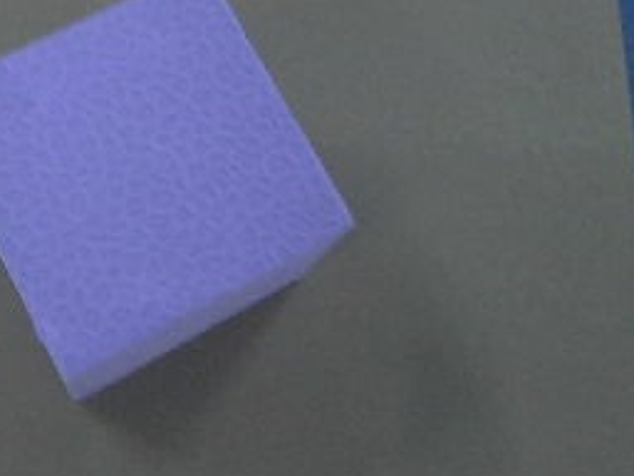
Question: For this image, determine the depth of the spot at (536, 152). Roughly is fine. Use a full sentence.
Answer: The spot at (536, 152) appears at a camera distance of 29 cm.

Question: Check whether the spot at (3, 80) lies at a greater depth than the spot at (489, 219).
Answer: Nope.

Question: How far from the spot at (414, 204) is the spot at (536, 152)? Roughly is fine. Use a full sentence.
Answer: The Euclidean distance from the spot at (536, 152) to the spot at (414, 204) measures 3 cm.

